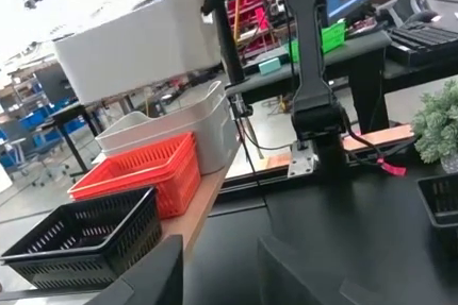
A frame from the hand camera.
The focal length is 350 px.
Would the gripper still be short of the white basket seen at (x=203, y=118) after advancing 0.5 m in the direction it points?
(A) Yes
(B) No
B
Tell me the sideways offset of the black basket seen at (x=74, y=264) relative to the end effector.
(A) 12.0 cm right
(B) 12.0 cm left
B
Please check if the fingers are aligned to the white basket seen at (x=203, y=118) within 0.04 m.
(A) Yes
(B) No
A
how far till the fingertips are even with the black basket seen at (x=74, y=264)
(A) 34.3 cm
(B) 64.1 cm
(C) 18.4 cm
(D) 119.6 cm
C
